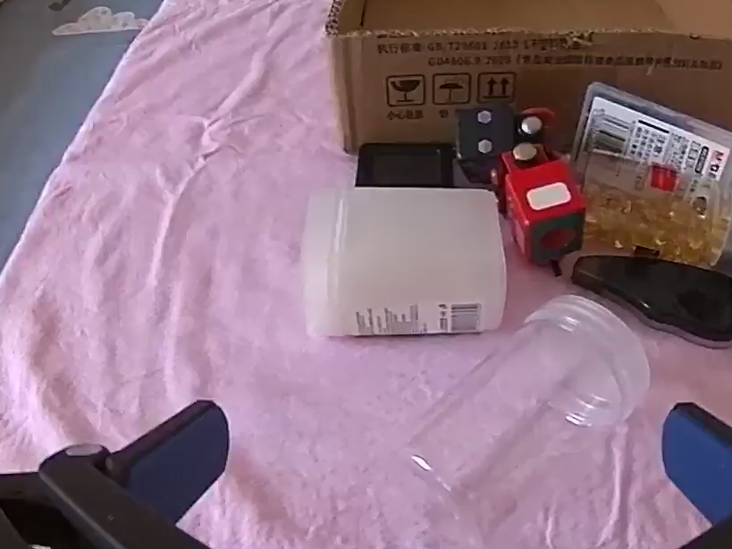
Width-wise, the white opaque container at (x=391, y=260) comes in at 8.2 centimeters.
Measured from the camera, the closer of the white opaque container at (x=391, y=260) and the cardboard box is the white opaque container.
